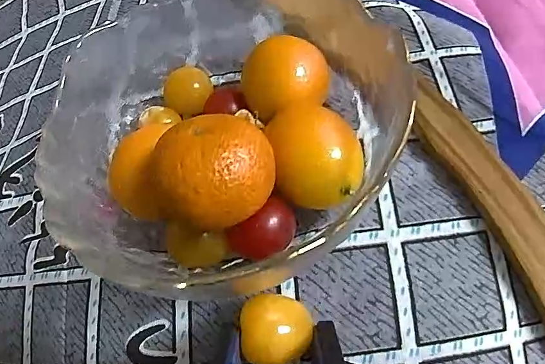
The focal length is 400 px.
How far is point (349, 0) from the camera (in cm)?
12.0
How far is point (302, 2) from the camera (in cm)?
13.2
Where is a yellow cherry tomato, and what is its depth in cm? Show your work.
Location: (274, 321)
Endpoints: (240, 330), (312, 330)
Apparent size = 312 - 240 = 72 px
Actual size ~ 2.2 cm
Depth = focal length * actual size / apparent size = 400 * 2.2 / 72 = 12.2 cm
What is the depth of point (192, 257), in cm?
12.8
